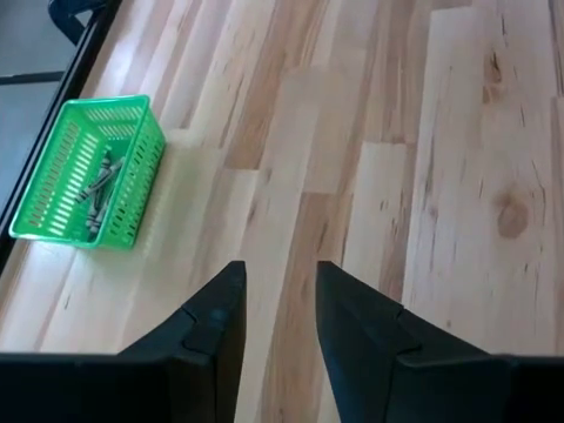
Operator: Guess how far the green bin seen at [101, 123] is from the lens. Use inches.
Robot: 16.2 inches, roughly.
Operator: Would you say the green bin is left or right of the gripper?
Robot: Confirmed: left.
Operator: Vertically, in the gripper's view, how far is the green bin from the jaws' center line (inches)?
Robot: Looks like 0.3 inches up.
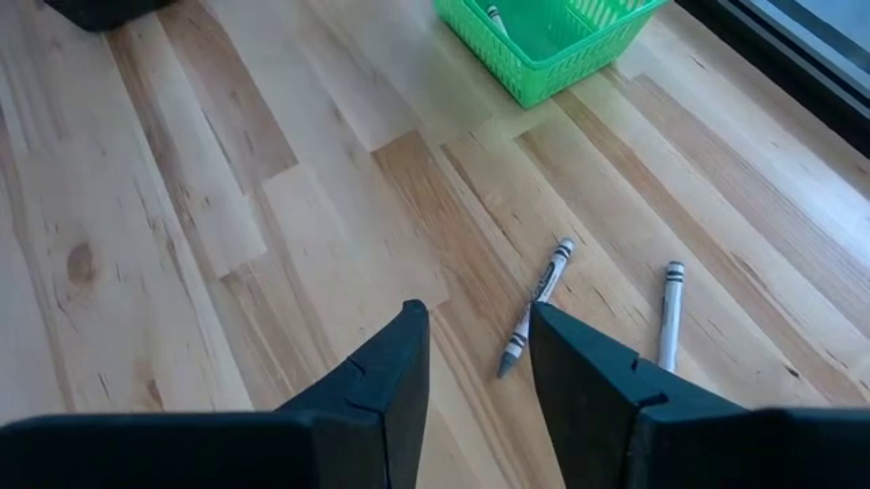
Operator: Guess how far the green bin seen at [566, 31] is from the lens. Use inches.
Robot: 13.2 inches, roughly.
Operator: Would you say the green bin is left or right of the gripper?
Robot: Confirmed: right.
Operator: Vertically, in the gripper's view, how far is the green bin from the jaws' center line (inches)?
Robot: Looks like 3.5 inches up.
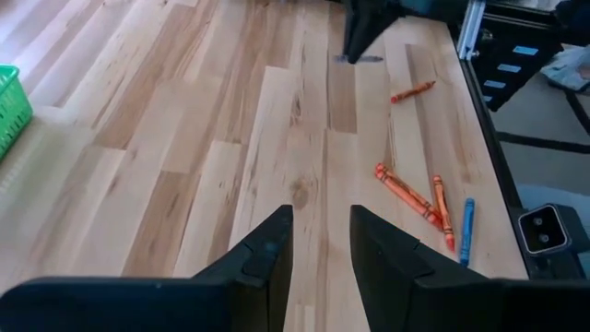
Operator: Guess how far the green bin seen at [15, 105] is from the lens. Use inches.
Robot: 12.0 inches, roughly.
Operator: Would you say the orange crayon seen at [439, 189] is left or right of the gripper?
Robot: Confirmed: right.
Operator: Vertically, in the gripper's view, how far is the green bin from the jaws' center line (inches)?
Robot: Looks like 0.5 inches up.
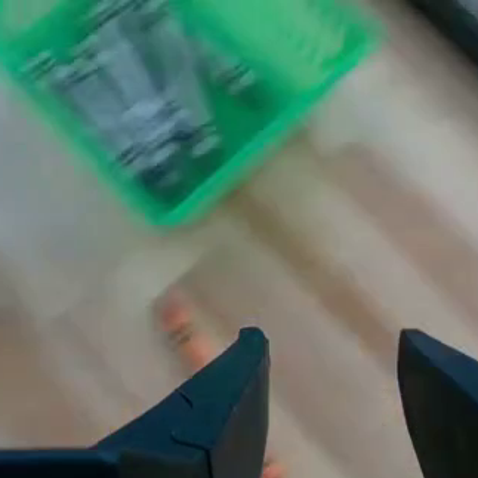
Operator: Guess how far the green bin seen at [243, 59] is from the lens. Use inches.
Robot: 9.2 inches, roughly.
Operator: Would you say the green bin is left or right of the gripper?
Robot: Confirmed: left.
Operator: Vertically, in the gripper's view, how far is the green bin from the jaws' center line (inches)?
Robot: Looks like 2.7 inches up.
